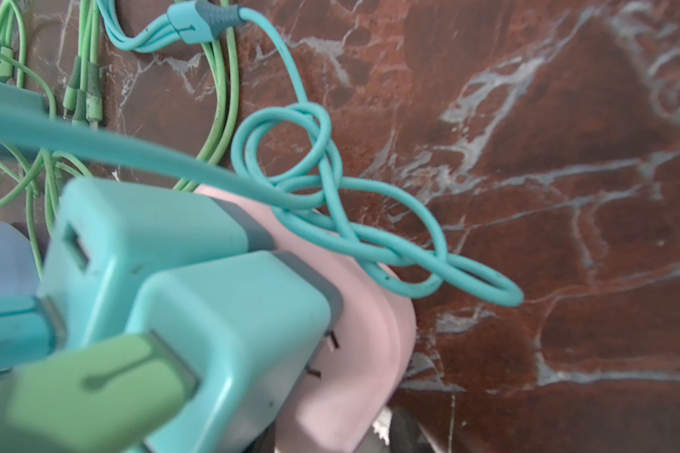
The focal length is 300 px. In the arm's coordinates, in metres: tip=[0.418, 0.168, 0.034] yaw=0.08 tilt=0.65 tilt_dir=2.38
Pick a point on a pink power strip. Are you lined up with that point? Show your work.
Pink power strip: at (332, 408)
Spot straight below the gripper: (325, 420)
Error right in the picture ≈ 0.007 m
Error up in the picture ≈ 0.008 m
Picture right, in the arm's axes = (cos(yaw), sin(yaw)) = (cos(0.08), sin(0.08)) = (0.997, 0.080)
Picture up, in the arm's axes = (-sin(yaw), cos(yaw)) = (-0.080, 0.997)
Move = error right × picture right + error up × picture up = 0.007 × (0.997, 0.080) + 0.008 × (-0.080, 0.997) = (0.006, 0.009) m
Target = tip + move = (0.418, 0.168) + (0.006, 0.009) = (0.424, 0.177) m
Distance to move = √(0.006² + 0.009²) = 0.011 m
Lined up (within 0.02 m)? 0.011 < 0.02, so yes
